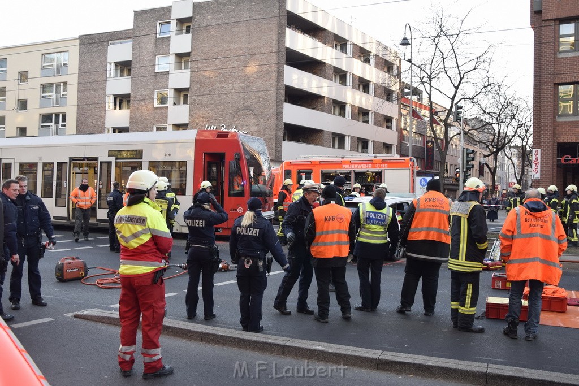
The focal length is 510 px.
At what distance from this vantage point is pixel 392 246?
7.66m

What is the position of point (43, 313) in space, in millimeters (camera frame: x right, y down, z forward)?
(-3546, 1734, 7316)

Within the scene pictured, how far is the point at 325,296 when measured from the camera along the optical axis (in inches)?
270

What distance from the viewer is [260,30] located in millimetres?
36562

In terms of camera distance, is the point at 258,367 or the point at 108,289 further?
the point at 108,289

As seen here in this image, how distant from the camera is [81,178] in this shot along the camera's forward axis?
1808 centimetres

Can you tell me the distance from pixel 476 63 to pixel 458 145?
43723mm

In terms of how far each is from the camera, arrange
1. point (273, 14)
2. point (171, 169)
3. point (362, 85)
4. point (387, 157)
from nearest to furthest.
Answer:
point (171, 169) → point (387, 157) → point (273, 14) → point (362, 85)

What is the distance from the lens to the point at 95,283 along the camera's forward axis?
9570mm

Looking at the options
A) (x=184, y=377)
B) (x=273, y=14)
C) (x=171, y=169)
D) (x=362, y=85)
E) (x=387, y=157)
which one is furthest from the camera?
(x=362, y=85)

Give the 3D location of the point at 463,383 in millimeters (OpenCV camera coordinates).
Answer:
(1679, 1840, 4906)

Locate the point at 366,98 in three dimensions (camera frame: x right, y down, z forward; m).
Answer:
(7.32, -9.02, 48.53)

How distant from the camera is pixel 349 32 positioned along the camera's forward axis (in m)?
45.2

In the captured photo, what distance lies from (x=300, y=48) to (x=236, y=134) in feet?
78.8

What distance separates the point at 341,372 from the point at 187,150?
12152mm

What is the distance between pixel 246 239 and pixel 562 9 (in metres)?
24.6

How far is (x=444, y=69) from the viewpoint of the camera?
30.8 meters

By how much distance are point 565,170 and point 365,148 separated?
2441 centimetres

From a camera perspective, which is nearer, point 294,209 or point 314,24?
point 294,209

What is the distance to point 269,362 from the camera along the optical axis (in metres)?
5.47

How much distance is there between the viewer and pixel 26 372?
78.0 inches

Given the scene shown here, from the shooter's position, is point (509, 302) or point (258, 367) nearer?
point (258, 367)

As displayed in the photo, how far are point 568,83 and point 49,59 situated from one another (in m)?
41.7
